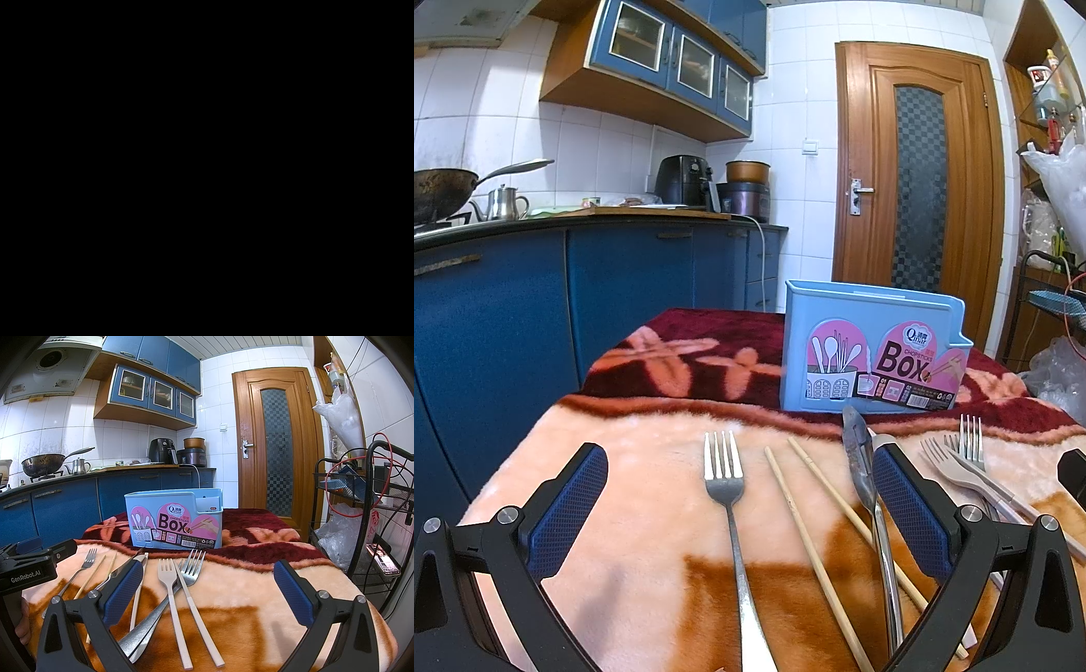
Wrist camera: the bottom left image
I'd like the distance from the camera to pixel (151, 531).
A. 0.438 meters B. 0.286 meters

B. 0.286 meters

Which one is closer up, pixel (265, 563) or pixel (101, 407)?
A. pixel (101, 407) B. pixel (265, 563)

B. pixel (265, 563)

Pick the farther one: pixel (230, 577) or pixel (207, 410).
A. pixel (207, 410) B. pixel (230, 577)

A. pixel (207, 410)

